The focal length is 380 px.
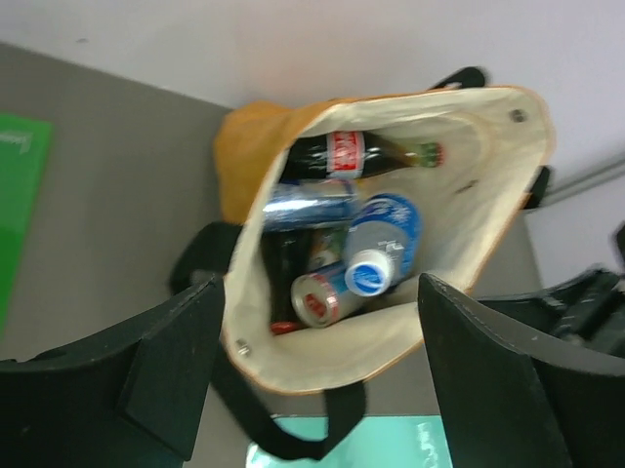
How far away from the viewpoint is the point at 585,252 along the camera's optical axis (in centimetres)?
73.6

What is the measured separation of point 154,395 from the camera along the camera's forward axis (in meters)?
0.089

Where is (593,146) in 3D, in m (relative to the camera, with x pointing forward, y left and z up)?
(0.661, -0.484, 0.155)

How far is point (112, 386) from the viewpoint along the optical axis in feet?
0.235

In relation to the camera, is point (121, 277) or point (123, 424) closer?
point (123, 424)

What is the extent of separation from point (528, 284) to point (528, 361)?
2.454 ft

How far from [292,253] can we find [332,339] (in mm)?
122

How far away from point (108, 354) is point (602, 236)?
0.862 metres

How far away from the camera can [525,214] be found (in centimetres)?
79.8

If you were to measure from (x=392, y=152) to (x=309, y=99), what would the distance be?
15.1 centimetres

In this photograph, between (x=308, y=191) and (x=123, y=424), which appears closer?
(x=123, y=424)

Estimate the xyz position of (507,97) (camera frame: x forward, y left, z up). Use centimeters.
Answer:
(32.8, -16.5, 12.0)

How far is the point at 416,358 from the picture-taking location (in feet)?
1.744

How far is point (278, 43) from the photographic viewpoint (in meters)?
0.432

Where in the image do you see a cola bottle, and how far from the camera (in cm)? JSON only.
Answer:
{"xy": [352, 153], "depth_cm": 41.7}

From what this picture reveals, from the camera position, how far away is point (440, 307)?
0.390 feet

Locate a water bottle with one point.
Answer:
(382, 240)

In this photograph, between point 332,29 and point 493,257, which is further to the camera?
point 493,257

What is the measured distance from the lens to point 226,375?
1.293ft
